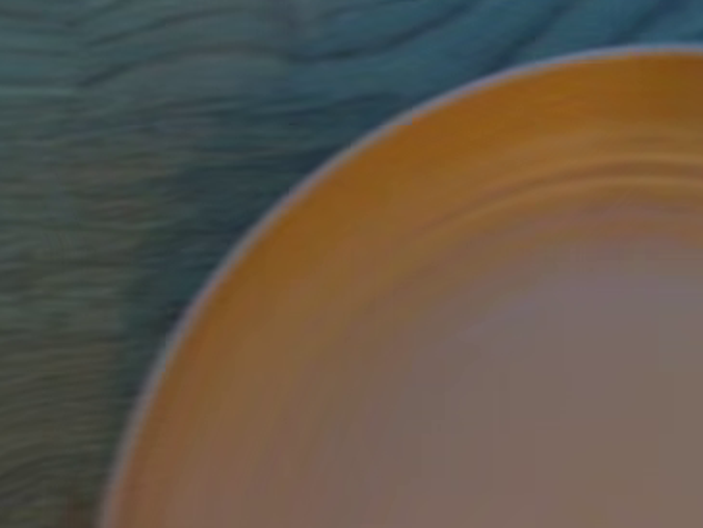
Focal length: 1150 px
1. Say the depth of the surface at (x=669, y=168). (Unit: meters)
0.222 m
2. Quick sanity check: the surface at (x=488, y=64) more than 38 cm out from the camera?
Nope
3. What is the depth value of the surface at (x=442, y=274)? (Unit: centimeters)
22.3 cm
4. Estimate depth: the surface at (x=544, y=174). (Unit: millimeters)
222 mm
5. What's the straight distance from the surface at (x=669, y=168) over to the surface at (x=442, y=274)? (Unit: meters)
0.046 m
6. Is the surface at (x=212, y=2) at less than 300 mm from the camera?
Yep
